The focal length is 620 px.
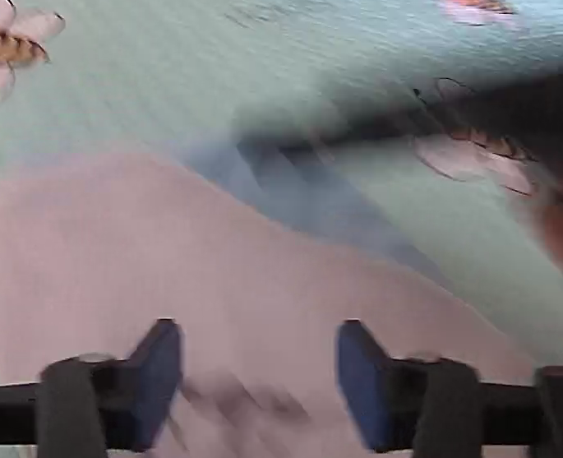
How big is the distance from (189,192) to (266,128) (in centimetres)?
12.0

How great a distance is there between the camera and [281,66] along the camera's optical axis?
18.21 inches

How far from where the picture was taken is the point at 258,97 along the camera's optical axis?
422 millimetres

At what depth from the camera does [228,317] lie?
0.804 feet

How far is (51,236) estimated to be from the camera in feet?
0.839

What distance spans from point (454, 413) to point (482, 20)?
65.6 cm

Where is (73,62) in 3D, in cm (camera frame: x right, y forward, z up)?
(-14.9, 41.0, 11.8)

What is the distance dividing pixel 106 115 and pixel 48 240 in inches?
5.48

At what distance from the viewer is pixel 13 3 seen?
46.2cm

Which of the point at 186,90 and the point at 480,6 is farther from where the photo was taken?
the point at 480,6

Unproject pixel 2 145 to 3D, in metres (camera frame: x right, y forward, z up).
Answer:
(-0.162, 0.329, 0.047)

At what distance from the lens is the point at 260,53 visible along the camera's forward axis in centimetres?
47.2

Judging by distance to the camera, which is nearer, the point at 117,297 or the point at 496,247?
the point at 117,297

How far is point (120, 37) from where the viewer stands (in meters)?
0.450

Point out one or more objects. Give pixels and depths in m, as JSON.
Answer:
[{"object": "folded white T-shirt", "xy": [137, 275], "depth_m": 0.251}, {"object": "mint bee-patterned bedspread", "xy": [103, 21], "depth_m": 0.466}, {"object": "light blue garment", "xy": [293, 193], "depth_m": 0.331}]

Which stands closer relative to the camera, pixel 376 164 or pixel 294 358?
pixel 294 358

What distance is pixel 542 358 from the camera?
0.963ft

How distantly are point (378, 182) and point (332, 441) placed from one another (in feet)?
0.646
